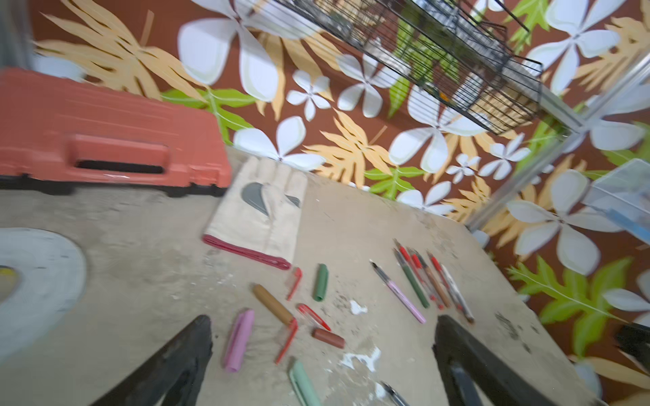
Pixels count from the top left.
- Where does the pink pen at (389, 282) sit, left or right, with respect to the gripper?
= right
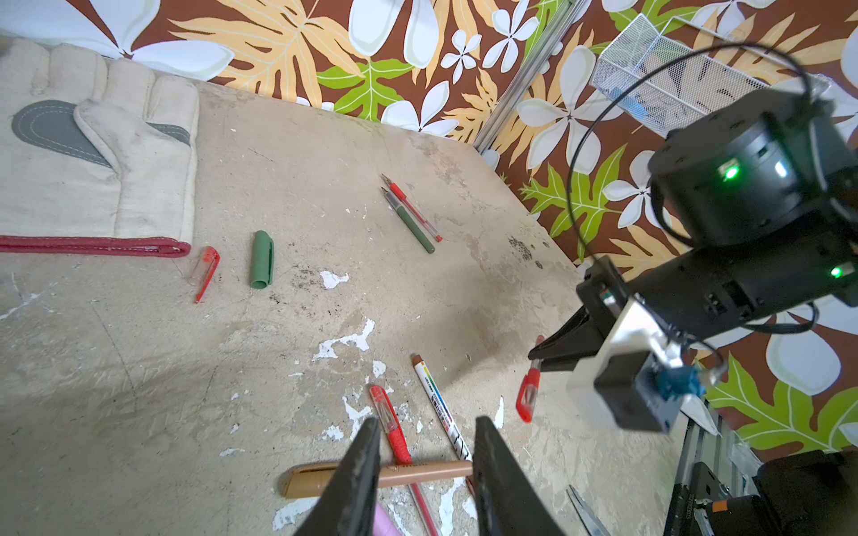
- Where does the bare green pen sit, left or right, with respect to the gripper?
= left
